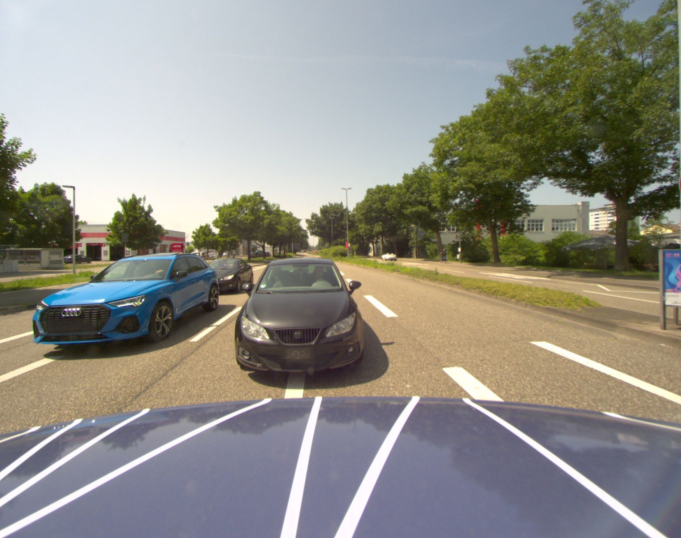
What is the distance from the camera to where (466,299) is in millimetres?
9477

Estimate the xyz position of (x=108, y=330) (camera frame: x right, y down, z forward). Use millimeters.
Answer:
(-3512, 926, 4127)

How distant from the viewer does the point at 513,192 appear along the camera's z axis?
2559 centimetres

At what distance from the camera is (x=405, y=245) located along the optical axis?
67.9 meters

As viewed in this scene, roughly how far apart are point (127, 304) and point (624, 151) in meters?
22.9

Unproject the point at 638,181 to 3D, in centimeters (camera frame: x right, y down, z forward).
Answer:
(1688, -505, 1757)

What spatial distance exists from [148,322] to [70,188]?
60.4 feet

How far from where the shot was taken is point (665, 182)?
16595mm

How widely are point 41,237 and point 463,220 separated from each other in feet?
144

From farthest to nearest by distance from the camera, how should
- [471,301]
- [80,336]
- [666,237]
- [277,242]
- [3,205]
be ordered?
[277,242]
[666,237]
[3,205]
[471,301]
[80,336]

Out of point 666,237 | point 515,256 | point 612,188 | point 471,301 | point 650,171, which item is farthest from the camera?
point 515,256

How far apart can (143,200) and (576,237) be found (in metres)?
66.8

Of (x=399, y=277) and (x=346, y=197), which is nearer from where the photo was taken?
(x=399, y=277)

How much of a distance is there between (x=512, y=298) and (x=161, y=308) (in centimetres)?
827

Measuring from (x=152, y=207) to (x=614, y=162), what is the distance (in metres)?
41.5

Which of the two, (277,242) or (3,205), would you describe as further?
(277,242)

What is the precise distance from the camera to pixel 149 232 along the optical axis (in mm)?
34049

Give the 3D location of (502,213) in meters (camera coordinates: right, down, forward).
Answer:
(14.58, -5.08, 27.23)

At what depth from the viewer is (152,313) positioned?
4.88 metres

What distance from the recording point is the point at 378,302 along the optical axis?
9266 millimetres

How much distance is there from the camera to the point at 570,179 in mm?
19015

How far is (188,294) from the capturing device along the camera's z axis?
6199 millimetres

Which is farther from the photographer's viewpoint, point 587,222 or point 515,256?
point 587,222
